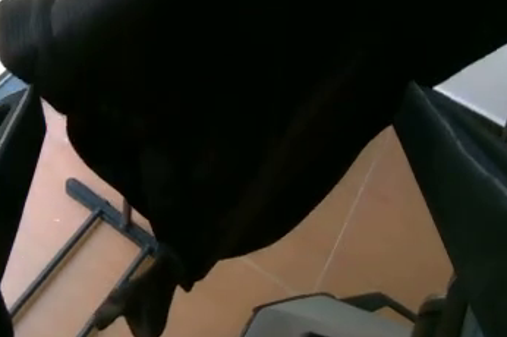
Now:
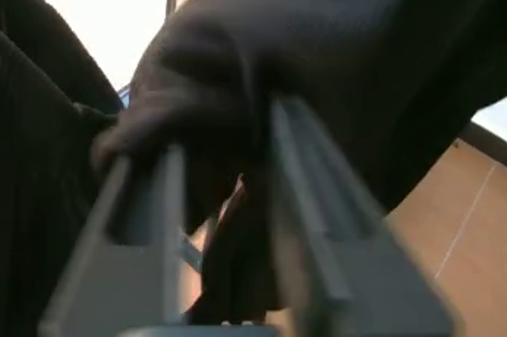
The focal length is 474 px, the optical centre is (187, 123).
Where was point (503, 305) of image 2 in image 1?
[411, 230]
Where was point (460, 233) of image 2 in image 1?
[373, 168]
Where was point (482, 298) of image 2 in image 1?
[393, 226]
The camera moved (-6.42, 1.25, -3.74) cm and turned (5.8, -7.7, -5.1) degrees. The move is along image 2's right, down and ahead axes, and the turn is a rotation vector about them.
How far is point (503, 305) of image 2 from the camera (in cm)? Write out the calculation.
Match in image 1: (411, 230)
Lens distortion: too large to triangulate
Depth ~ 123.3 cm
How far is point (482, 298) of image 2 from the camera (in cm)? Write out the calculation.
Match in image 1: (393, 226)
Lens distortion: too large to triangulate
Depth ~ 124.4 cm
